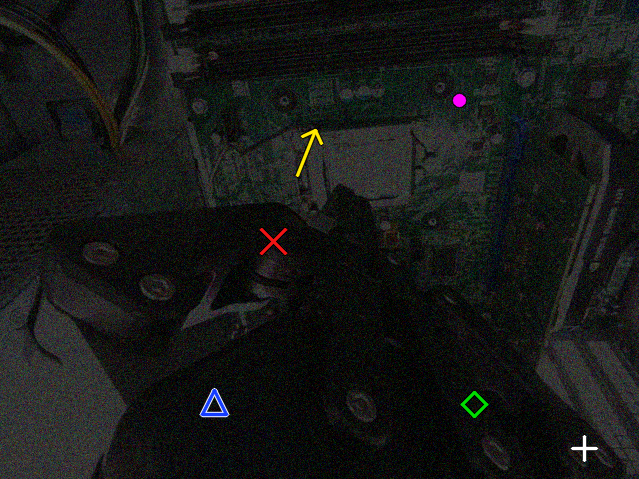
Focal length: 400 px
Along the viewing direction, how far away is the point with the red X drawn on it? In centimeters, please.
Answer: Around 10.6 centimeters.
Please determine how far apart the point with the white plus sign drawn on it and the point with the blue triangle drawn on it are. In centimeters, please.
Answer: Around 7.5 centimeters.
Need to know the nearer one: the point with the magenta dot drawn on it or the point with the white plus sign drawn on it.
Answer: The point with the white plus sign drawn on it.
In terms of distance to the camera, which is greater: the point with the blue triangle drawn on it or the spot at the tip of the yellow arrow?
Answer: The spot at the tip of the yellow arrow.
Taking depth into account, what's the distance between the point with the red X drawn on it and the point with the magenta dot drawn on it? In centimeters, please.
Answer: Around 13.5 centimeters.
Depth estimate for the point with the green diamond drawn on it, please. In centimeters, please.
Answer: Around 7.4 centimeters.
